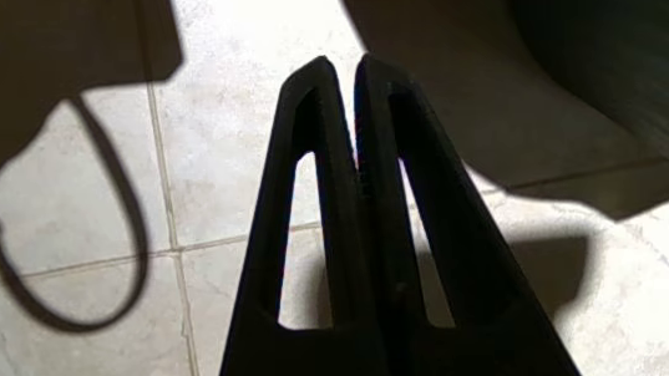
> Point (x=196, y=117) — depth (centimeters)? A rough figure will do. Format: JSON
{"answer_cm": 35}
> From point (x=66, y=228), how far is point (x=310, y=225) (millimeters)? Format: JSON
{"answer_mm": 121}
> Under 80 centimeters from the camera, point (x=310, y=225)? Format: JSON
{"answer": true}
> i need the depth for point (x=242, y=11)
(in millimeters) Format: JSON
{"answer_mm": 342}
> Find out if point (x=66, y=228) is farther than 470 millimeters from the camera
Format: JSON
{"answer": false}
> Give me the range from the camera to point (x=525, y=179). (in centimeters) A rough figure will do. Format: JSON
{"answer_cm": 40}
